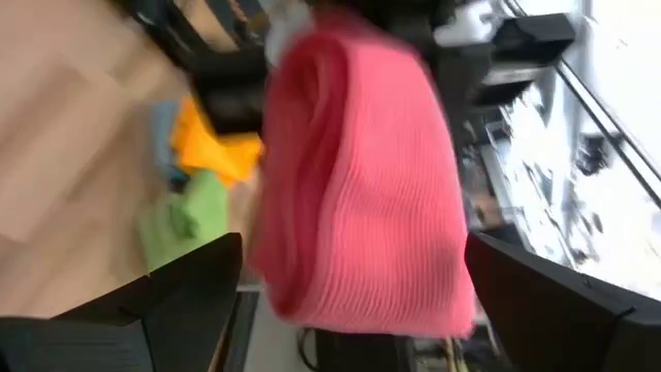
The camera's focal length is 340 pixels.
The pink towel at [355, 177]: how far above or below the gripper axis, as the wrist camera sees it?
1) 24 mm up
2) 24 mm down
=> 1
